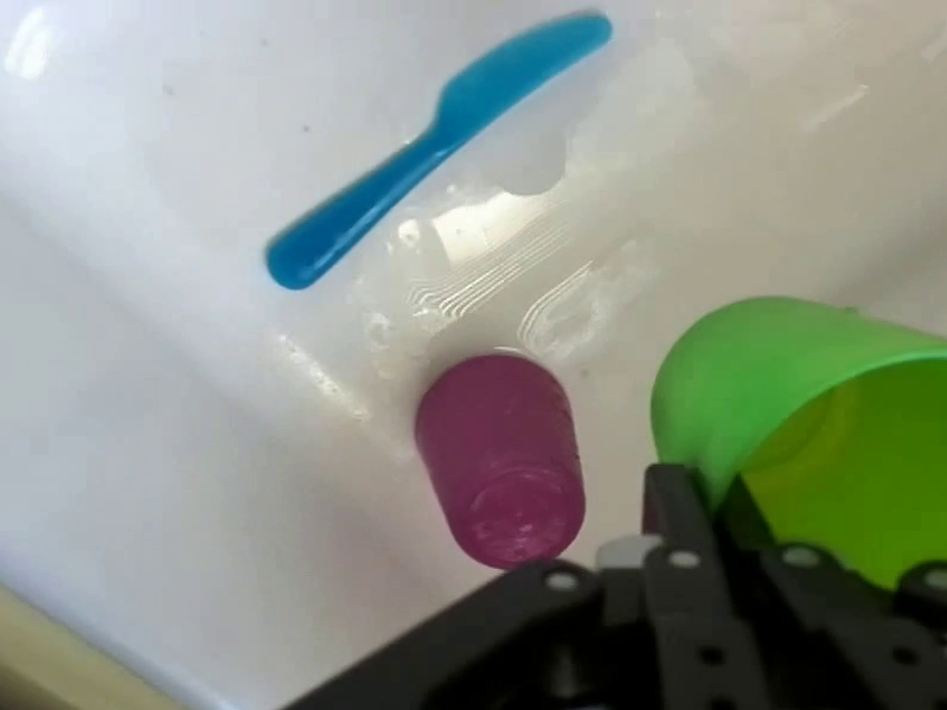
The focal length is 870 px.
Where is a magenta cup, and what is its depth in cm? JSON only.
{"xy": [493, 410], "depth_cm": 37.3}
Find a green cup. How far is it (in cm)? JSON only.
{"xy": [909, 452], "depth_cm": 19.8}
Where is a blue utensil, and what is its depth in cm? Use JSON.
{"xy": [541, 51], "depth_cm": 34.9}
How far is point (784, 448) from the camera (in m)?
0.234
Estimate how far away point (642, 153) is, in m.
0.377
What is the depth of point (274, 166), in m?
0.352
